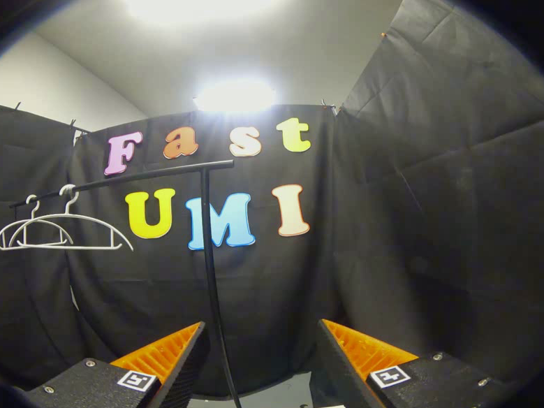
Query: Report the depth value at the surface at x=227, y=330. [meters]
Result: around 0.941 meters
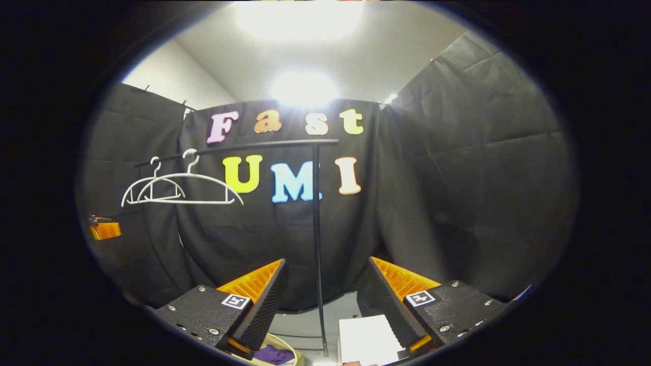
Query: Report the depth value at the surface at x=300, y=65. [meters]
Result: around 1.847 meters
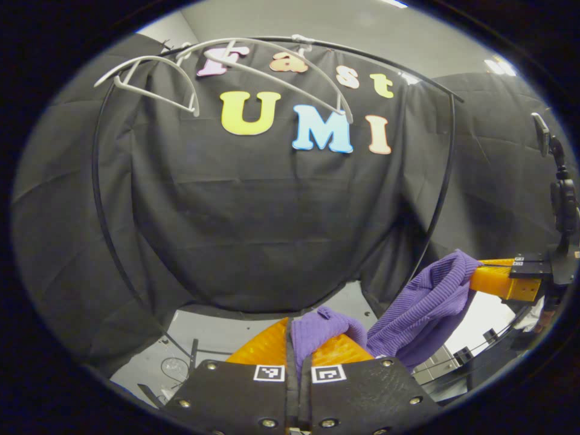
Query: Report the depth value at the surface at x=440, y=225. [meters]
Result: around 0.901 meters
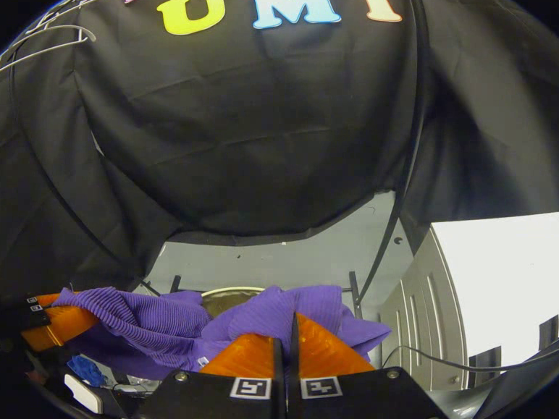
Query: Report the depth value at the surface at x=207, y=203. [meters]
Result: around 1.030 meters
